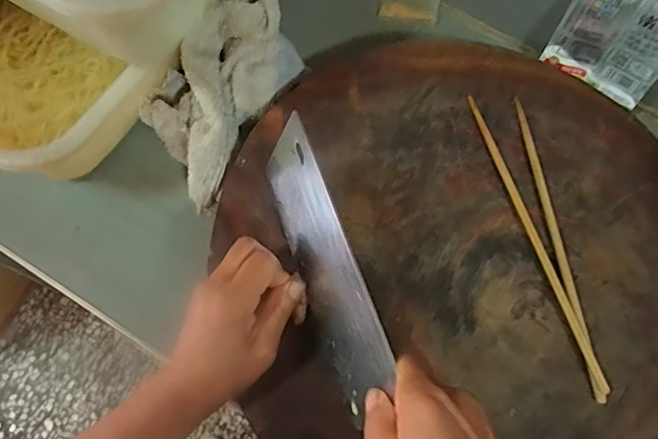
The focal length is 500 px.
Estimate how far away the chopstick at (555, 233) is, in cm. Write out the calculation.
Endpoints: (515, 98), (605, 401)
Real size ≈ 28.2 cm
Apparent size = √((605 − 515)² + (401 − 98)²) = 316 px
Distance = focal length × real size ÷ apparent size = 500 × 28.2 ÷ 316 = 44.6 cm
